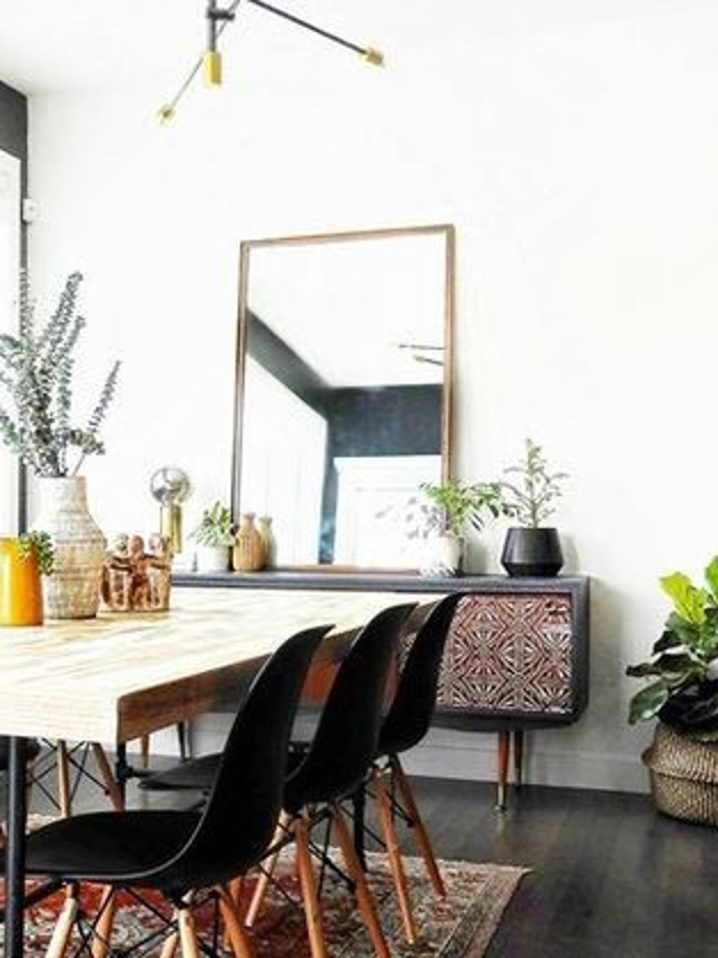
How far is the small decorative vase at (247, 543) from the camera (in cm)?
541.0
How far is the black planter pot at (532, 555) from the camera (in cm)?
488.3
